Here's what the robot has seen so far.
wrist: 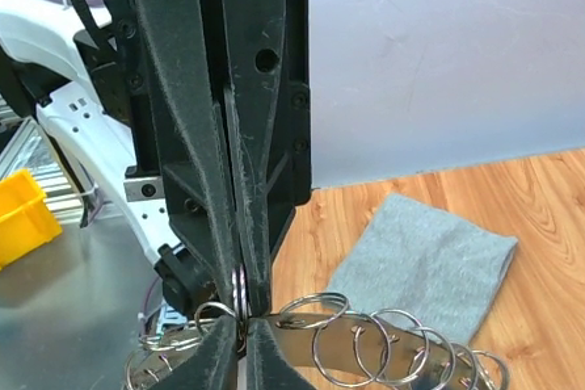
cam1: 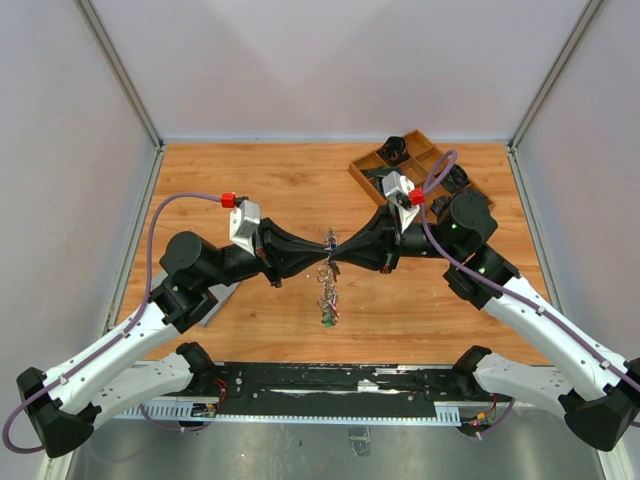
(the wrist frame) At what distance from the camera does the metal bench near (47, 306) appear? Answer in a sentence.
It's roughly 72.8 centimeters from the lens.
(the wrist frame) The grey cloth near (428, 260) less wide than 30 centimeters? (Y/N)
Y
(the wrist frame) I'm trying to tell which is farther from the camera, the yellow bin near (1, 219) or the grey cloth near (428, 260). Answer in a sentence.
The farther one is the yellow bin.
